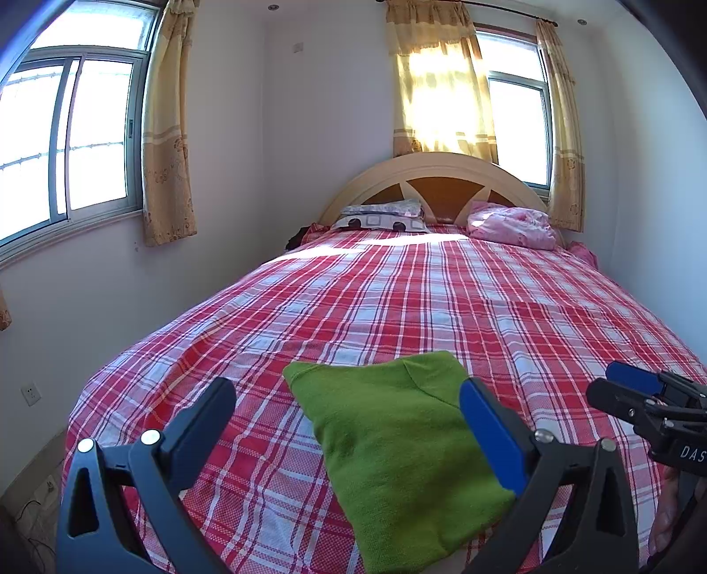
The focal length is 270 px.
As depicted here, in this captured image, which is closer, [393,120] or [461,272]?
[461,272]

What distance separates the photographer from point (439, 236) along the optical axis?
1.415 metres

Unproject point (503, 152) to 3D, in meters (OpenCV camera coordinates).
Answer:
(1.193, -1.122, 1.549)

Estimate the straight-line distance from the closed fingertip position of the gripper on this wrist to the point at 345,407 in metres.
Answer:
0.164

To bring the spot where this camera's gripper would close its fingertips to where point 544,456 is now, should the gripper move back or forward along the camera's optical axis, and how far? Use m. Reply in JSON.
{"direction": "back", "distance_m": 0.080}

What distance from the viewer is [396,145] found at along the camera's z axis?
170.2cm

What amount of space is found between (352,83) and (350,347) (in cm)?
209.6

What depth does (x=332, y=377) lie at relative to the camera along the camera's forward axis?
1.102 feet

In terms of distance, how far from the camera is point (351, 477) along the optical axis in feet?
0.666

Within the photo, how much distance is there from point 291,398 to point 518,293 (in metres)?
0.676

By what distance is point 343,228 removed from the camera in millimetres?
1623

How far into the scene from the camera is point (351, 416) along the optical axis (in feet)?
0.849

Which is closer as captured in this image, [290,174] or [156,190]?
[156,190]

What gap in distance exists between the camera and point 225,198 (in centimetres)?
165.4

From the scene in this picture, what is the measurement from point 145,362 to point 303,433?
350 mm

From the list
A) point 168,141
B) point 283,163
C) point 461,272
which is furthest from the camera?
point 283,163

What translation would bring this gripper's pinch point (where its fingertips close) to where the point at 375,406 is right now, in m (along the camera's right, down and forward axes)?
(0.032, 0.080, 0.145)

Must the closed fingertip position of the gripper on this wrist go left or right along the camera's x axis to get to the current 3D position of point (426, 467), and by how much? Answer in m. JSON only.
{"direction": "right", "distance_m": 0.073}

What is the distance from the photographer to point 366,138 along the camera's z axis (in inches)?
69.52

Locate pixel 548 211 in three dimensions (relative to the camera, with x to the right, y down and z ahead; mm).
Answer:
(1476, -653, 1474)

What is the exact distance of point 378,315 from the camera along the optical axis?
1.915 ft

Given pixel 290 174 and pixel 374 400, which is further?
pixel 290 174

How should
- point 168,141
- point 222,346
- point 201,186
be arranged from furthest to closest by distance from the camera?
point 201,186 → point 168,141 → point 222,346

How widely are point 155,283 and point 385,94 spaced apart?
2.012m

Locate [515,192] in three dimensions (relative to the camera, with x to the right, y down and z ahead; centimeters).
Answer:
(120.3, -76.9, 153.2)

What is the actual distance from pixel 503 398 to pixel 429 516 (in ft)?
0.750

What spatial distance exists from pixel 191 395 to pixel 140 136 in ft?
4.706
